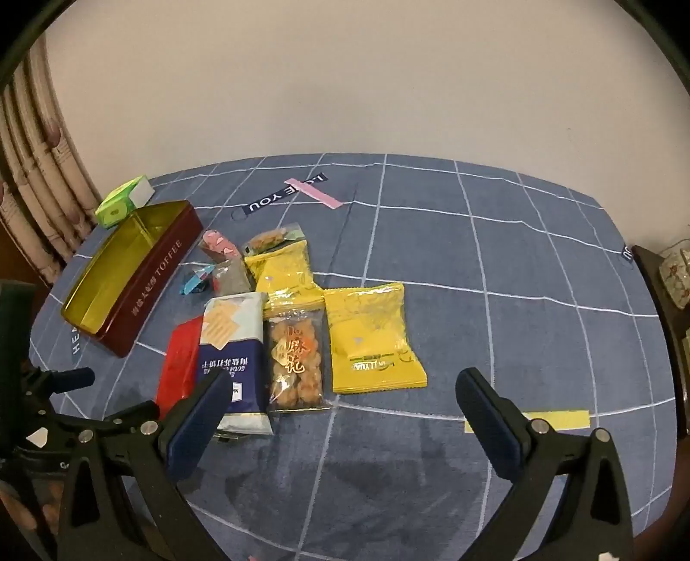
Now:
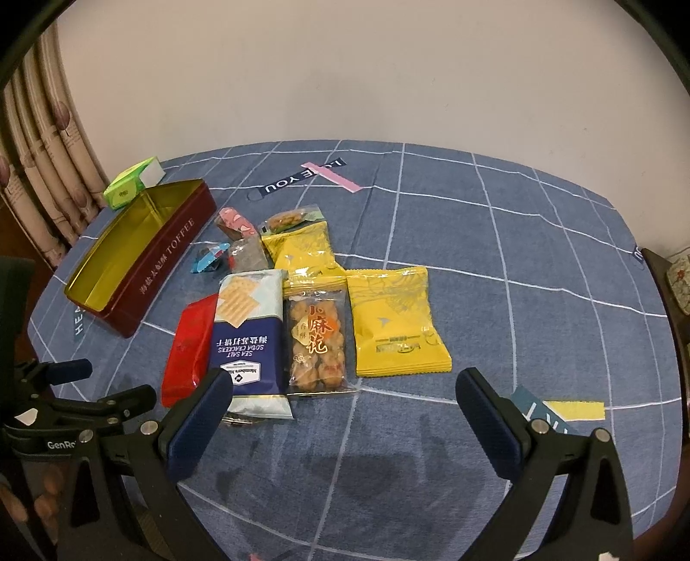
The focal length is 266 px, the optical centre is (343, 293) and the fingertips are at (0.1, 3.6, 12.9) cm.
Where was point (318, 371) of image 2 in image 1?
[297, 389]
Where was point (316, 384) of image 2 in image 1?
[295, 402]
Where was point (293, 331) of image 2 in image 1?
[273, 352]
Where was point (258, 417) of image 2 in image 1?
[242, 433]
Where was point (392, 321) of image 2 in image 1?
[367, 340]
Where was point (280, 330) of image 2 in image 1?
[261, 351]
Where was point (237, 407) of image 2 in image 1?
[223, 424]
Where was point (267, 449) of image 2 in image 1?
[252, 463]
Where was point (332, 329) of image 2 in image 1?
[309, 350]
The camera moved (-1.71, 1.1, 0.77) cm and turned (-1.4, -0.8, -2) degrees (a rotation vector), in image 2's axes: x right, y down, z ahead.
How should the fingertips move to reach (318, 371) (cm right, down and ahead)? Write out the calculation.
Match in image 1: (297, 389)
Lens distortion: too large to triangulate
Estimated depth ≈ 17.9 cm
Right of the camera ≈ -1.7 cm
Down from the camera ≈ 5.4 cm
From the fingertips = (right, down, depth) − fingertips = (-1.7, 5.4, 17.9) − (0.1, 3.6, 12.9) = (-1.8, 1.8, 5.0) cm
Would the fingertips close on that exact spot? no
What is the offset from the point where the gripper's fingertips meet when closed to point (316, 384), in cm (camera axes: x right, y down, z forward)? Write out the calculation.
Match in image 1: (295, 402)
Lens distortion: too large to triangulate
Estimated depth ≈ 17.6 cm
Right of the camera ≈ -1.9 cm
Down from the camera ≈ 6.3 cm
From the fingertips = (right, down, depth) − fingertips = (-1.9, 6.3, 17.6) − (0.1, 3.6, 12.9) = (-2.0, 2.7, 4.7) cm
Would the fingertips close on that exact spot? no
